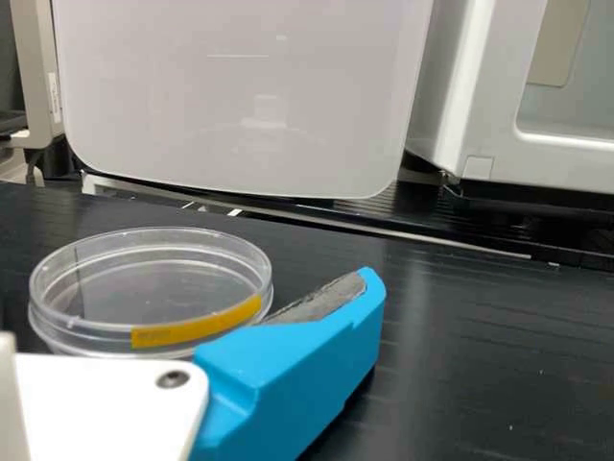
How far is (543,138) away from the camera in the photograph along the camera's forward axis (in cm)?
32.7

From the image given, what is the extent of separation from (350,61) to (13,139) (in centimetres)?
67.5

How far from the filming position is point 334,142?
0.354 meters

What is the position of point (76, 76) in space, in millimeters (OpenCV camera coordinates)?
(-194, -130, 367)

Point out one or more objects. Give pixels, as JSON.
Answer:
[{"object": "petri dish", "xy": [149, 288]}]

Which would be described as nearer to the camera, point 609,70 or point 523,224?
point 523,224

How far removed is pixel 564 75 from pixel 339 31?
0.373 meters

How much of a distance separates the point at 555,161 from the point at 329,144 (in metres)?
0.173

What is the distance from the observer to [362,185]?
36.7 centimetres

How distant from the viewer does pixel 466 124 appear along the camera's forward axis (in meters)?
0.325

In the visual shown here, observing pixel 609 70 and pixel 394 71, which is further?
pixel 609 70

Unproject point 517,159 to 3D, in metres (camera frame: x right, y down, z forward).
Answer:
(0.160, -0.053, 0.331)

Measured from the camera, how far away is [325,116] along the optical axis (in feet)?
1.138

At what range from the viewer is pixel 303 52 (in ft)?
1.085

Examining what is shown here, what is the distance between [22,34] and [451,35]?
0.658 metres

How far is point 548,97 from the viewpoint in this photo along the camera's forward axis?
1.820ft

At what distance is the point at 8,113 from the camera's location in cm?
74.6
